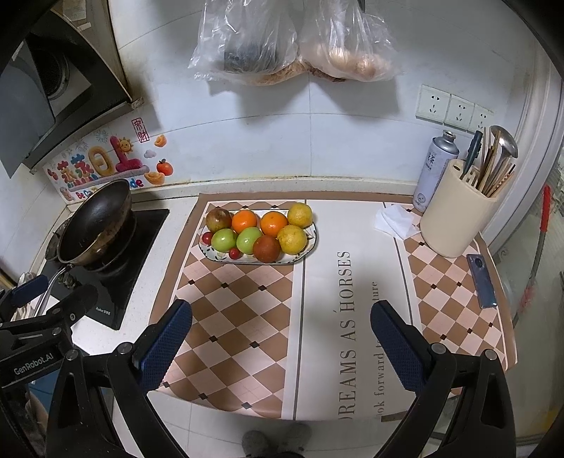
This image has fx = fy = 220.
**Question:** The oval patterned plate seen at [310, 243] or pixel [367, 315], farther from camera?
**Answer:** The oval patterned plate seen at [310, 243]

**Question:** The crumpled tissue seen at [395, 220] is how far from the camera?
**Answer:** 0.502 m

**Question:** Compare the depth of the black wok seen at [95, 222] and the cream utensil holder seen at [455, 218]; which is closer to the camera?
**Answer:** The cream utensil holder

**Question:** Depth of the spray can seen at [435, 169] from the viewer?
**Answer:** 0.419 m

